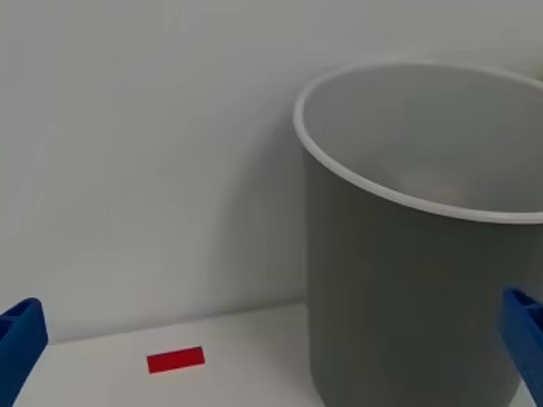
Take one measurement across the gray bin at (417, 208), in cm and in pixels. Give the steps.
Actual size ≈ 28.2 cm
Edge pixels: (320, 396), (505, 73)
Size in pixels = √((505 - 320)² + (396 - 73)²) = 372 px
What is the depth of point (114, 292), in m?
0.501
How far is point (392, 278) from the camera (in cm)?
34.3
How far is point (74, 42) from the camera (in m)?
0.398
